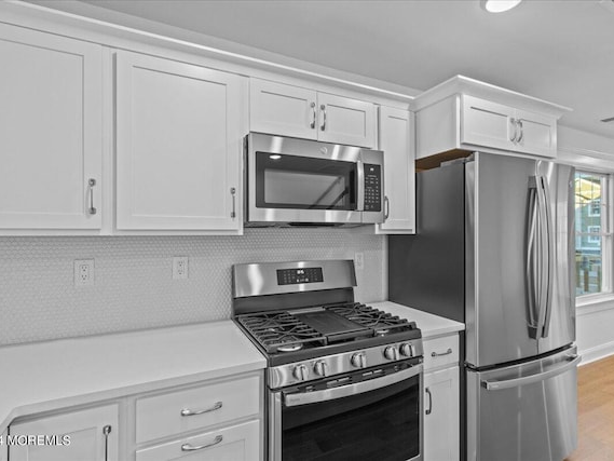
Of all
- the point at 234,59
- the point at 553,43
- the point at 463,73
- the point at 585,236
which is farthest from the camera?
the point at 585,236

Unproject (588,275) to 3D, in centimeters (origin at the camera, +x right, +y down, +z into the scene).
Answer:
(336, 54, 425)

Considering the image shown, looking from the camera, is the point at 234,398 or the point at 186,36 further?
the point at 186,36

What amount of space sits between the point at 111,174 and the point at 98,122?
8.6 inches

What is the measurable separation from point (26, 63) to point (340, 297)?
6.47ft

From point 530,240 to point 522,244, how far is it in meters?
0.05

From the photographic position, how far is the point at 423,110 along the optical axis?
7.61 ft

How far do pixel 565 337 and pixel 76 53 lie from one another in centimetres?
299

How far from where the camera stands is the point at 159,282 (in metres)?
1.93

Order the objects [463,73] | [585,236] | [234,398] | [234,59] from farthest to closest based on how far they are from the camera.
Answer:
[585,236]
[463,73]
[234,59]
[234,398]

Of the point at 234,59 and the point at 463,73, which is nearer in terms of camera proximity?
the point at 234,59

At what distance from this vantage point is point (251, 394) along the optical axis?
4.82 feet

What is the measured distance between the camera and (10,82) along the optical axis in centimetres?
137

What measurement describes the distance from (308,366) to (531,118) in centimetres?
216

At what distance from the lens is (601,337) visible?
13.4 feet

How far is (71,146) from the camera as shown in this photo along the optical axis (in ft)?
4.83

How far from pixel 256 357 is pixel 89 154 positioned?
1098mm

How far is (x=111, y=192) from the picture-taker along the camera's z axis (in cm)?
155

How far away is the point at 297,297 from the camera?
2227 mm

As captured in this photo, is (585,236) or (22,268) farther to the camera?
(585,236)

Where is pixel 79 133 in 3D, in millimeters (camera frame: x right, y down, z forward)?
(-941, -401, 1484)

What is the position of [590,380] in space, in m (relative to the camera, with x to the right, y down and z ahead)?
(2.78, 1.47, 3.49)

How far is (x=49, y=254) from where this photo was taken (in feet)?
5.60
